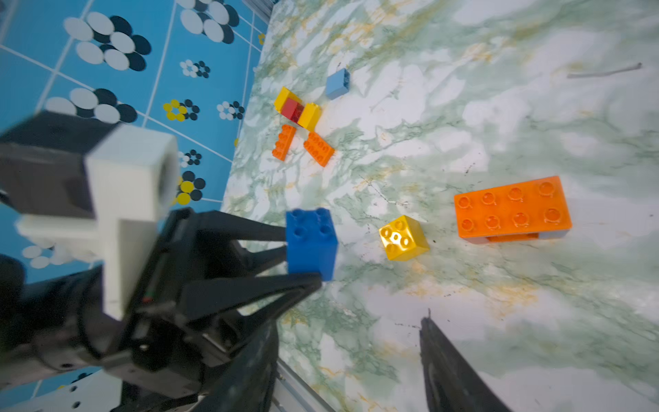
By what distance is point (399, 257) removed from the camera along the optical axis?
232mm

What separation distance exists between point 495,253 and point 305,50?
0.48 meters

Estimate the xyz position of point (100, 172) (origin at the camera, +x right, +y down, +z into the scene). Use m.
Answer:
(-0.085, -0.012, 0.091)

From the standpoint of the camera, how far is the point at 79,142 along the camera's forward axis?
90 mm

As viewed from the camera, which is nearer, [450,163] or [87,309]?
[87,309]

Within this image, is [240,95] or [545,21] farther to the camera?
[240,95]

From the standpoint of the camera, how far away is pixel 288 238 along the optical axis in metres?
0.15

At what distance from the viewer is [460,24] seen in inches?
10.31

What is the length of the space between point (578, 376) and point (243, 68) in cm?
81.6

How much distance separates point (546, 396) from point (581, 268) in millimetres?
91

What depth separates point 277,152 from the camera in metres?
0.44

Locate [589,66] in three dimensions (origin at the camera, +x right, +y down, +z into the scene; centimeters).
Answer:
(22.0, -11.0, 17.9)

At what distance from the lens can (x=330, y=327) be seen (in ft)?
0.97

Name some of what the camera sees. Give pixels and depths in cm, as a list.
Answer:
- yellow brick [402,237]: 21.9 cm

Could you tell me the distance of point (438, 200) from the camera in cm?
23.9

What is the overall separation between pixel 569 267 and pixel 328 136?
0.31 m

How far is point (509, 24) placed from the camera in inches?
8.93

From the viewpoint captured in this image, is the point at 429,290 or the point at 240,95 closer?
the point at 429,290
